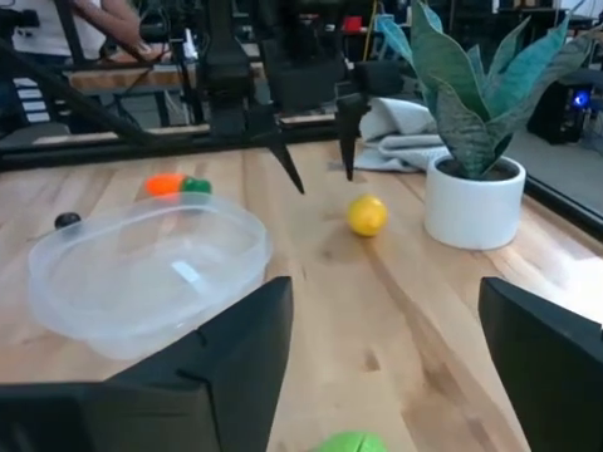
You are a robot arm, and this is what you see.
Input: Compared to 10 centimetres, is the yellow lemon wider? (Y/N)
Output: N
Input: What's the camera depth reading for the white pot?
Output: 39.5 centimetres.
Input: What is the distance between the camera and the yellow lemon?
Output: About 42.7 centimetres.
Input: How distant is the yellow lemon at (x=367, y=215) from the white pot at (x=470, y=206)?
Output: Close to 10.4 centimetres.
